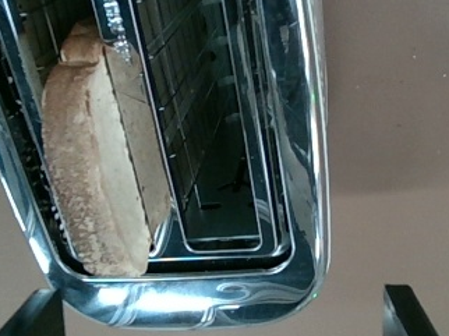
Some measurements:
how long is the bread slice @ [106, 169]
Roughly is fine. Spell it out. Ten centimetres.
